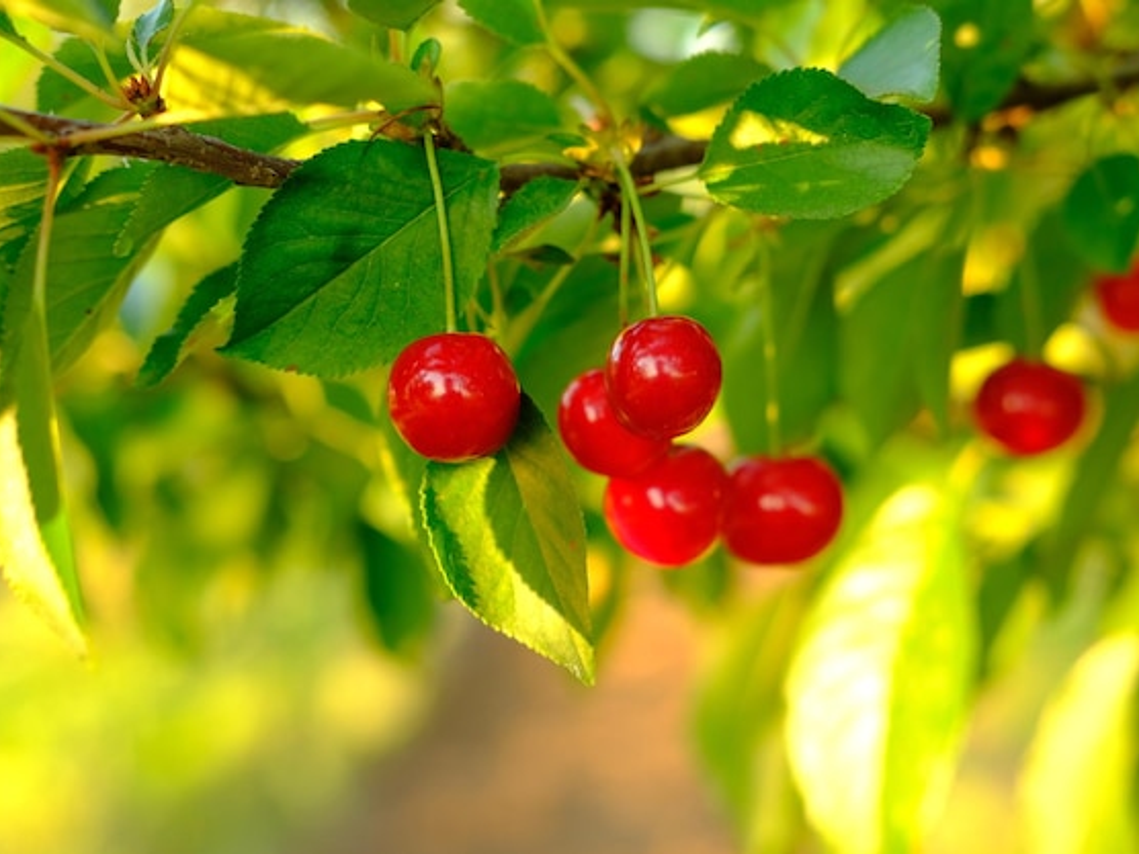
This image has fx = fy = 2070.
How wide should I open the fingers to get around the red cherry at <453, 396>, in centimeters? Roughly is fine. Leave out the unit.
2
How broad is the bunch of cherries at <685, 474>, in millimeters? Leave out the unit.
45
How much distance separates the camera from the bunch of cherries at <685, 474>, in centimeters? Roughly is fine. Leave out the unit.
33
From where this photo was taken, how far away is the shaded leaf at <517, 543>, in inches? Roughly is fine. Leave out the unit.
11
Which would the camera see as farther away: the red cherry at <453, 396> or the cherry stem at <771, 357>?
cherry stem
